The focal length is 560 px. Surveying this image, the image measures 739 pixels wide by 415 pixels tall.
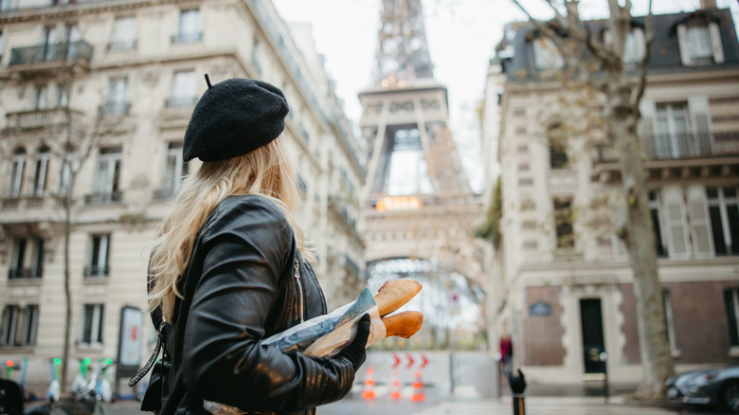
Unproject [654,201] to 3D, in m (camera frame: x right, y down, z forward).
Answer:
(10.36, -0.22, 20.39)

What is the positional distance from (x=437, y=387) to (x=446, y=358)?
17813 mm

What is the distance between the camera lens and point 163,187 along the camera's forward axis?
766 inches

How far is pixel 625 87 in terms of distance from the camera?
12883 mm

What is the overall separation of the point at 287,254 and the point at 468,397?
12698 mm

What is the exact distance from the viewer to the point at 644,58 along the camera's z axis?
41.2 ft

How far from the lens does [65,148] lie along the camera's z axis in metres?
15.5

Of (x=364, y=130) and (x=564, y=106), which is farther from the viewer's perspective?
(x=364, y=130)

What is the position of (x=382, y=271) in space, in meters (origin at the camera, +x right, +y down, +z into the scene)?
(1.35, 6.76, 59.22)

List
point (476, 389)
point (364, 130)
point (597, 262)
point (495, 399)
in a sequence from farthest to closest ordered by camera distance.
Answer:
point (364, 130) > point (597, 262) > point (476, 389) > point (495, 399)

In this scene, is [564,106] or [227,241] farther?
[564,106]

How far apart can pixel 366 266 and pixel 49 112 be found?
3769cm

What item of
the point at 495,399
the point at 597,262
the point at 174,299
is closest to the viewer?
the point at 174,299

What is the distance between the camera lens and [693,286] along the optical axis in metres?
19.5

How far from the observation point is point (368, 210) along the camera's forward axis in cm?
5000

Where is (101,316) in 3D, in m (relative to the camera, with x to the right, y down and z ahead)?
(-8.98, 3.67, 18.81)

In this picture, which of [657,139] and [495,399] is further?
[657,139]

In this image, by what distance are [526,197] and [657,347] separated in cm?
911

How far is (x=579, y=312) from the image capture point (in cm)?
1984

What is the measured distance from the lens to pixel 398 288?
1582 mm

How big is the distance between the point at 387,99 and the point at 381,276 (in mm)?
18095

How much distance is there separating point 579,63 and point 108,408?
41.8ft

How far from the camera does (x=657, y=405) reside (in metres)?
11.1
